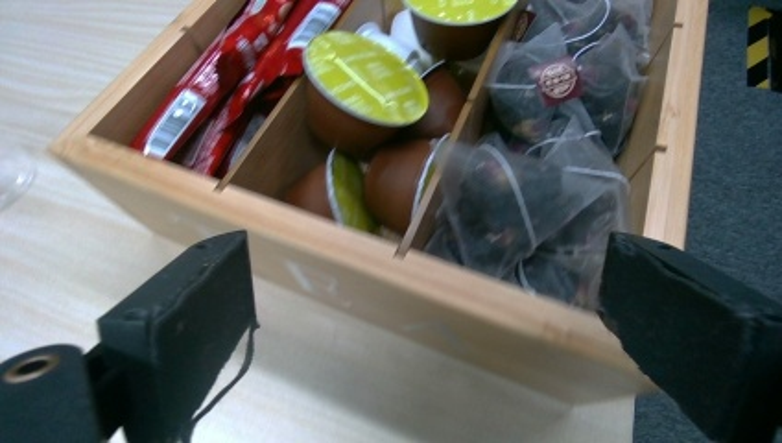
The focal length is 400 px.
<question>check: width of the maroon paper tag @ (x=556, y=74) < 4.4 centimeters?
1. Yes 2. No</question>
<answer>1. Yes</answer>
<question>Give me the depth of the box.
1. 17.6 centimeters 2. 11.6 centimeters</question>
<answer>2. 11.6 centimeters</answer>
